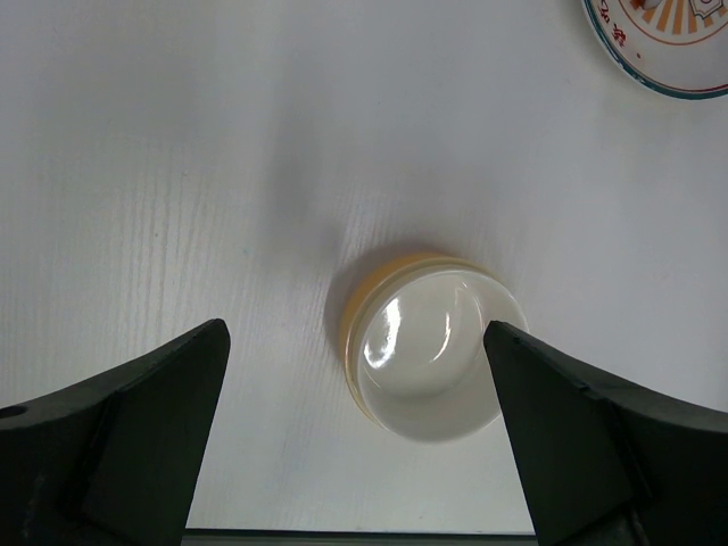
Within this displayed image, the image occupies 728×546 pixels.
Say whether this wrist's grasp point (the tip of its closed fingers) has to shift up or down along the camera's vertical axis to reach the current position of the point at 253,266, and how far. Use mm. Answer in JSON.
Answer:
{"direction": "up", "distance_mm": 26}

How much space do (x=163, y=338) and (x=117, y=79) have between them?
0.151 m

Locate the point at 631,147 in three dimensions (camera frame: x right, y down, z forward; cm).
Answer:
(19.4, -9.4, 31.9)

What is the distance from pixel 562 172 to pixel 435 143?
98 millimetres

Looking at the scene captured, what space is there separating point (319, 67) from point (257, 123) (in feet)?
0.163

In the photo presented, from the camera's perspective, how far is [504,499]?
1.168 feet

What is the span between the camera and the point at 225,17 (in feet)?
0.810

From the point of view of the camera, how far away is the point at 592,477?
84 mm

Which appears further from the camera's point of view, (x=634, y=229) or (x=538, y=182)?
(x=634, y=229)

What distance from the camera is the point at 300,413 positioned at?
30.3cm

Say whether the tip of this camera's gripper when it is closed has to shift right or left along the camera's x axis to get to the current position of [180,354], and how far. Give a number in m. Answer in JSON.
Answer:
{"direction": "left", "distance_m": 0.045}

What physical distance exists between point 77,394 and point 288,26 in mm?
239

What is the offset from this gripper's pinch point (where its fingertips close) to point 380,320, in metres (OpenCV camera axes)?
(0.012, 0.010, 0.151)

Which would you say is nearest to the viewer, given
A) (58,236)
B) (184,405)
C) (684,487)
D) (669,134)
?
(684,487)

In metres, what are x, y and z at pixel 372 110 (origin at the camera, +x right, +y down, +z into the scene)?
(0.004, -0.103, 0.274)

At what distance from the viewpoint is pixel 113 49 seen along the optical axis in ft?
0.781

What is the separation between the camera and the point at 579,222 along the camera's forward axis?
322mm

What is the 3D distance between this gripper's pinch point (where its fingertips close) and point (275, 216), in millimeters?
147

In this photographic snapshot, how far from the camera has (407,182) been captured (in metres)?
0.288

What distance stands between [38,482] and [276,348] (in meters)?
0.228

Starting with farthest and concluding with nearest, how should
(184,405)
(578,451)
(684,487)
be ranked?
1. (184,405)
2. (578,451)
3. (684,487)

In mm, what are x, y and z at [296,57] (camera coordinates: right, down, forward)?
(-41, -129, 259)

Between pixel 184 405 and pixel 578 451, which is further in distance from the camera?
pixel 184 405

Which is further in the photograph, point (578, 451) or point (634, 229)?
point (634, 229)

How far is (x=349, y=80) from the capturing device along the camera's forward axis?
26.8 cm

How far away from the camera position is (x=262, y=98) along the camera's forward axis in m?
0.259

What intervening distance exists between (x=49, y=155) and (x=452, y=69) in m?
0.241
